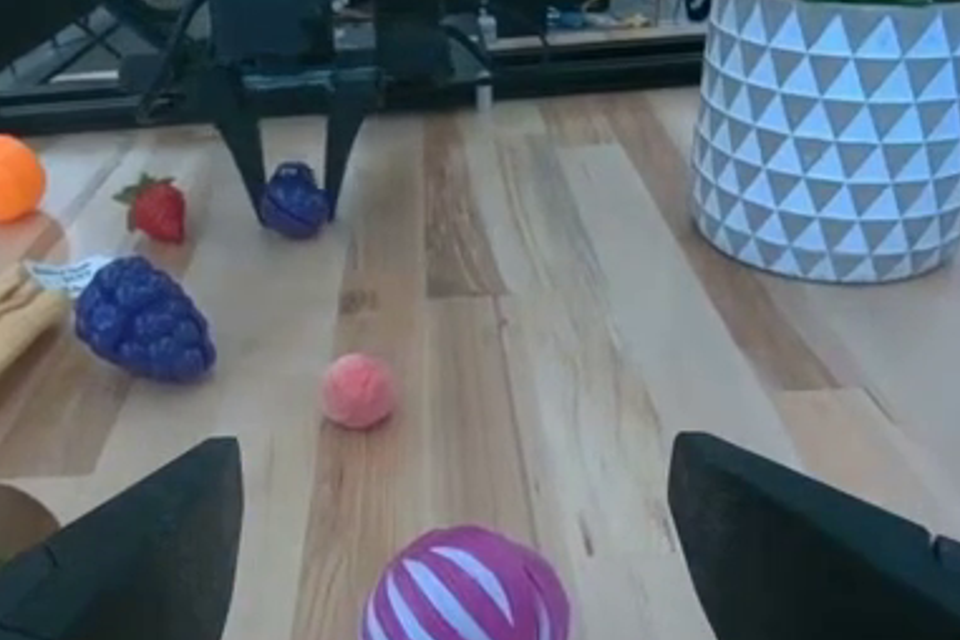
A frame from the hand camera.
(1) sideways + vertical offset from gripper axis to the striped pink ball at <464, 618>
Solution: right: 9 mm, down: 78 mm
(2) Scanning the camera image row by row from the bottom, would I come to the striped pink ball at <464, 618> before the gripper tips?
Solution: yes
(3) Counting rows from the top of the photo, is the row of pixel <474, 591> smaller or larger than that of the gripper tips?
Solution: larger
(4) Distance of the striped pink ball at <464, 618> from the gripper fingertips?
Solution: 101 mm
